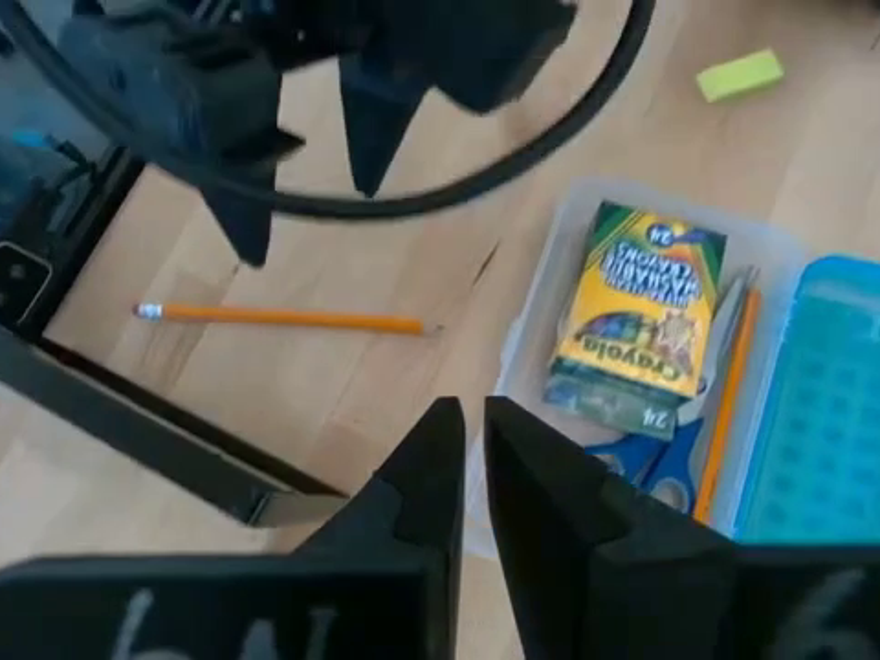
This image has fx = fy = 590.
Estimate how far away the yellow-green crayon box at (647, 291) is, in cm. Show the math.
Actual size ~ 12.0 cm
Edges: (611, 425), (668, 216)
Size in pixels = sqrt((668 - 611)**2 + (425 - 216)**2) = 217 px
Depth = focal length * actual size / size in pixels = 590 * 12.0 / 217 = 32.6 cm
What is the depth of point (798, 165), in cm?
36.6
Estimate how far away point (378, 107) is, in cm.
27.8
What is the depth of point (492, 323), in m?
0.353
